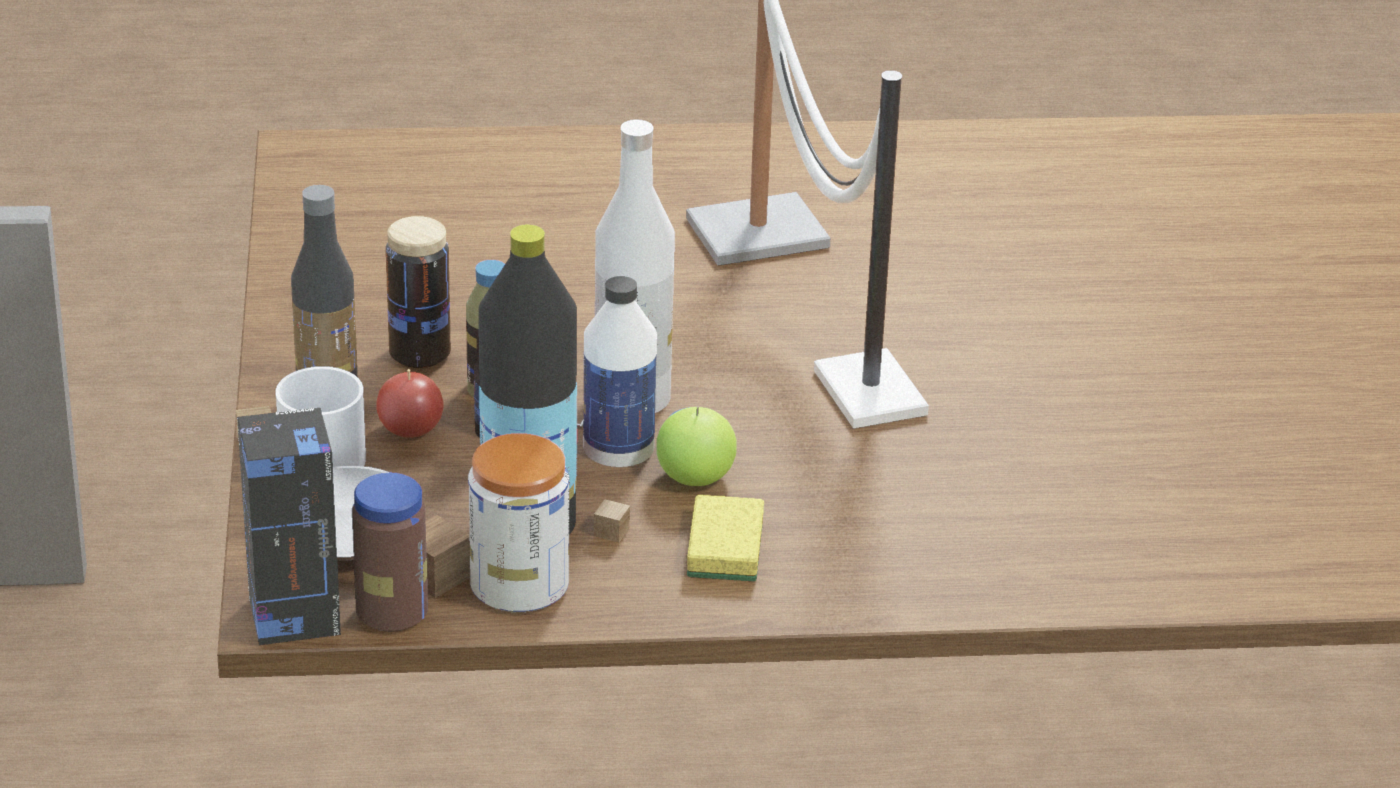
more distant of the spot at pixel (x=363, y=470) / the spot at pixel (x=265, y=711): the spot at pixel (x=265, y=711)
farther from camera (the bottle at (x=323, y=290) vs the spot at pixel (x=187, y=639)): the spot at pixel (x=187, y=639)
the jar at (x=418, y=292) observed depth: 3.07 meters
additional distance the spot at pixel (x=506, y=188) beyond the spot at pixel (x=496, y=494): 0.70 meters
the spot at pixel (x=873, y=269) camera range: 3.02 meters
